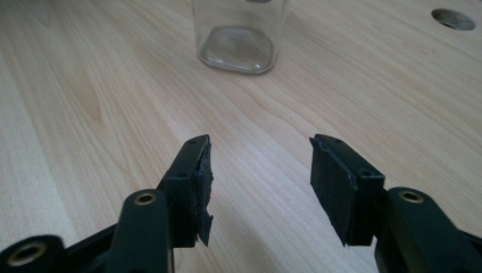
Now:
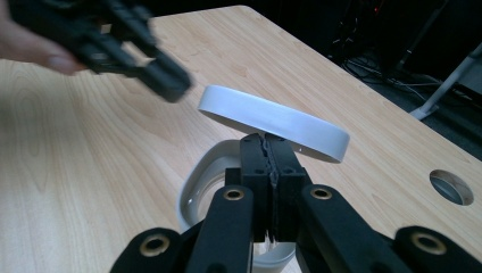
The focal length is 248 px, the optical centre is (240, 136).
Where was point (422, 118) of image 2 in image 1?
hidden
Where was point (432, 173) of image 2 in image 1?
[434, 14]
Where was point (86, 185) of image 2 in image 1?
[91, 23]
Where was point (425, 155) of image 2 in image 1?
[427, 0]
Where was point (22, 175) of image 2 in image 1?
[26, 17]
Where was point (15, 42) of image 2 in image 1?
out of view
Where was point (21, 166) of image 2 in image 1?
[23, 11]
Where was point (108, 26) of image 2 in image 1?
out of view
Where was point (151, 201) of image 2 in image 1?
[156, 32]
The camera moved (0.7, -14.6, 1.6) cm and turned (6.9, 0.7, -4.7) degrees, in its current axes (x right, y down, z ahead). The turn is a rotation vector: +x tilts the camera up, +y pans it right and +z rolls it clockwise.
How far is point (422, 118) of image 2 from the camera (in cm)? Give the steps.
Same point in image 1: hidden, so can't triangulate
Estimated depth ≈ 139.2 cm
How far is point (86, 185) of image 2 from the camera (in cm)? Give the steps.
Same point in image 1: (91, 23)
Lens distortion: small
Corrected for the turn = (91, 23) rotated by (-6.9, -0.7, 4.7) degrees = (102, 45)
Shift in y = 45 − 185 = -140 px
Pixels from centre = 45 − 136 = -91 px
Depth = (focal length × move down − pixels from centre × move ahead) / shift = (248 × (-14.6) − (-91) × 1.6) / (-140) = (-3620.8 − (-145.6)) / (-140) = -3475.2 / (-140) = 24.8 cm
